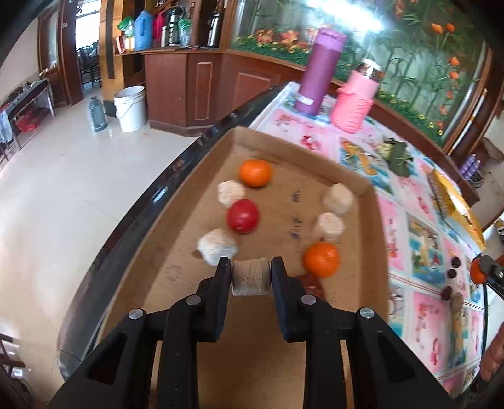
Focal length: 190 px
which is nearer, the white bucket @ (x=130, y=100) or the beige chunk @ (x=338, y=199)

The beige chunk

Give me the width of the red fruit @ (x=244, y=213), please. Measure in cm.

3 centimeters

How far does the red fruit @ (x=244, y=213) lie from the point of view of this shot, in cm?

17 centimeters

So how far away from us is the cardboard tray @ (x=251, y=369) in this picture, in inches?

4 inches

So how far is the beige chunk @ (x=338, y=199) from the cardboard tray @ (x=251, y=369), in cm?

19 centimeters

